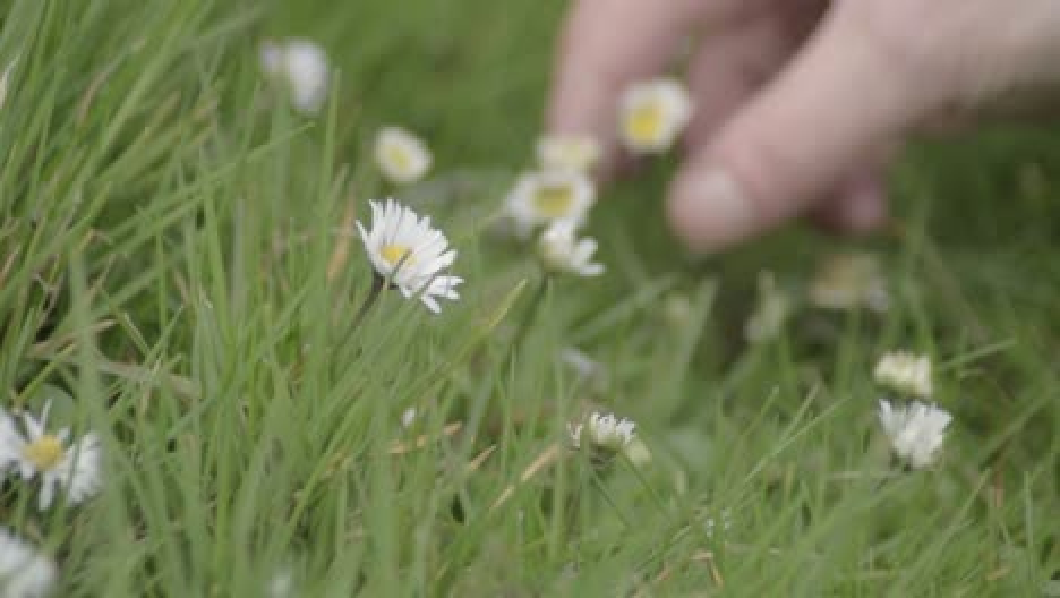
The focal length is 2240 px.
length estimate for the white daisy flower located at (411, 254) (centimeters) = 2.1
